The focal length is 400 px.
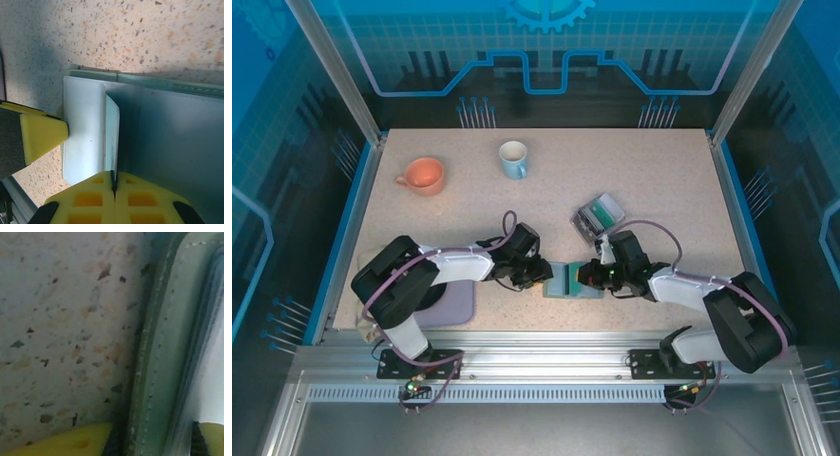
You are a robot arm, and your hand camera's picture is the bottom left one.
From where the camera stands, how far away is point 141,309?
8.3 cm

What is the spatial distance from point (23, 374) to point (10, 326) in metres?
0.010

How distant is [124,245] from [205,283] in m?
0.019

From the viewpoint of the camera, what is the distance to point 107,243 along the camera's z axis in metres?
0.072

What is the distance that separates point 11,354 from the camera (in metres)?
0.073

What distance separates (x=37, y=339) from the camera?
0.244 ft

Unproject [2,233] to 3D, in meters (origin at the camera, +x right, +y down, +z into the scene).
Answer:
(-0.017, -0.017, 0.062)

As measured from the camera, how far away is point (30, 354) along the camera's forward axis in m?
0.075

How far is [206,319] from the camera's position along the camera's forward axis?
82mm

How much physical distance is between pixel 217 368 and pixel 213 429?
0.044 ft

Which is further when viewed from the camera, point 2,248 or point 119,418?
point 119,418

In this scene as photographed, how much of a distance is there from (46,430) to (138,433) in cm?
2.0

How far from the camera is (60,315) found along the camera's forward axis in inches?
2.93

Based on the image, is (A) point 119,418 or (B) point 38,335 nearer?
(B) point 38,335

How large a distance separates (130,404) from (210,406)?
0.74 inches

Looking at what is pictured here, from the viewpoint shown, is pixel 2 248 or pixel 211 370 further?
pixel 211 370

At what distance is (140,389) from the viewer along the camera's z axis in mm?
88

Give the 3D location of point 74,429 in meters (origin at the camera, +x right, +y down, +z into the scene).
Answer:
(-0.008, 0.018, 0.089)

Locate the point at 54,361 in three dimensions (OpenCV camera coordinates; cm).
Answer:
(-1.1, 0.3, 7.9)

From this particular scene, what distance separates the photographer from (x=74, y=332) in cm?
7.8
